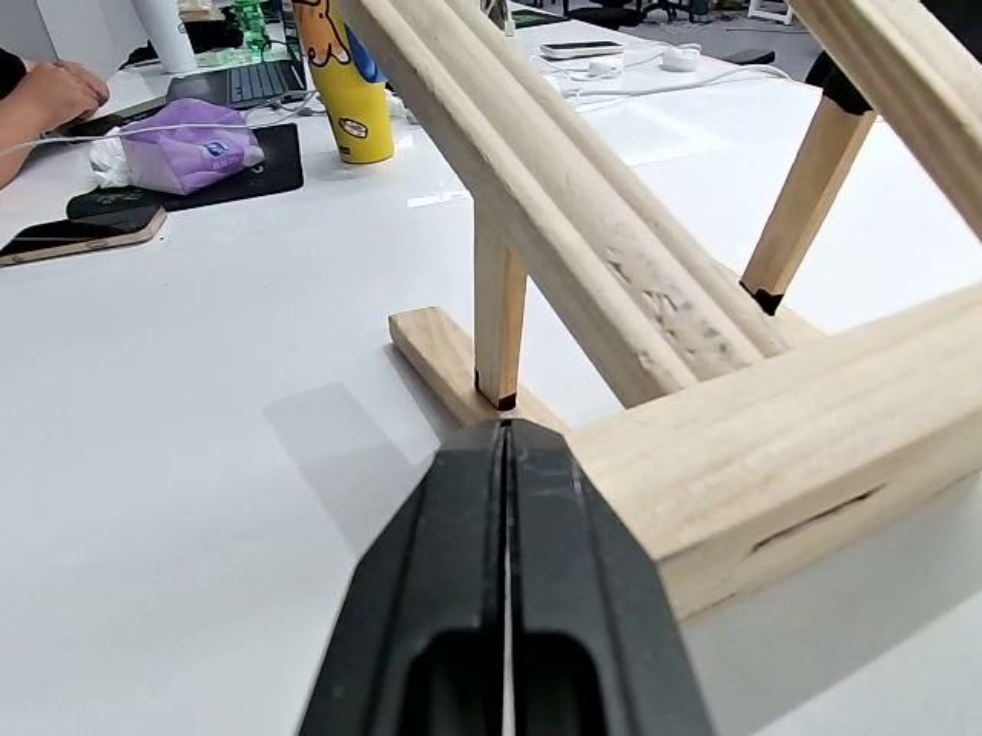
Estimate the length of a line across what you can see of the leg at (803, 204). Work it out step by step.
Physical size ≈ 2.2 cm
Edges: (782, 193), (825, 215)
Apparent size = √((825 − 782)² + (215 − 193)²) = 48 px
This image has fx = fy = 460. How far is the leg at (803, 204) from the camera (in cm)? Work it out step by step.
Distance = focal length × physical size / apparent size = 460 × 2.2 / 48 = 21.1 cm
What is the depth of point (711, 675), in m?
0.169
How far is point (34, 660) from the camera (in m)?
0.182
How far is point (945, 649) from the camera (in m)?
0.170
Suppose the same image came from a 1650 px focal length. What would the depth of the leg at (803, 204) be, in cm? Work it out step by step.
Distance = focal length × physical size / apparent size = 1650 × 2.2 / 48 = 75.6 cm
